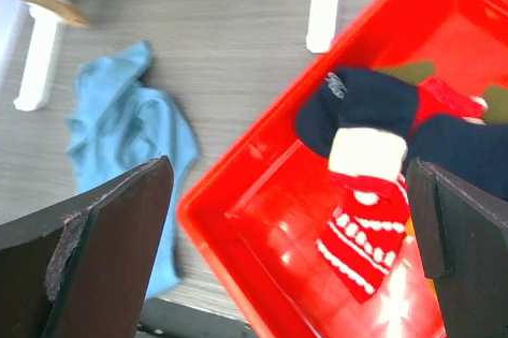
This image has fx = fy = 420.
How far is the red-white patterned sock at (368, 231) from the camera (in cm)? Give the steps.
Actual size ≈ 7.6 cm
Edges: (336, 210), (399, 251)
Size in pixels = √((399 − 336)² + (251 − 210)²) = 75 px
Depth = focal length × actual size / size in pixels = 420 × 7.6 / 75 = 42.6 cm
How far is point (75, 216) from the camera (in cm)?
8.9
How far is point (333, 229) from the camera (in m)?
0.448
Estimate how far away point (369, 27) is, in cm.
45.3
